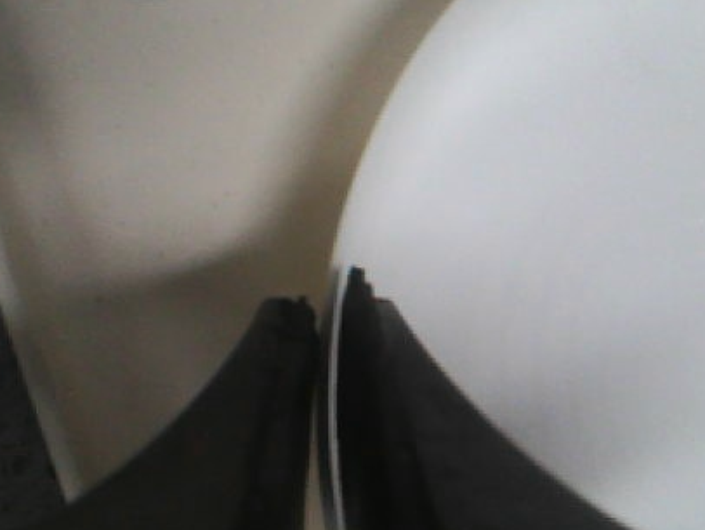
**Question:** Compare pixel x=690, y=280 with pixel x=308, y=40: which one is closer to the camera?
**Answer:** pixel x=308, y=40

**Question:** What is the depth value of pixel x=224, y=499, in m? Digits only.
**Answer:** 0.072

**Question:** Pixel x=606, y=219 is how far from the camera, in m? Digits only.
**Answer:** 0.172

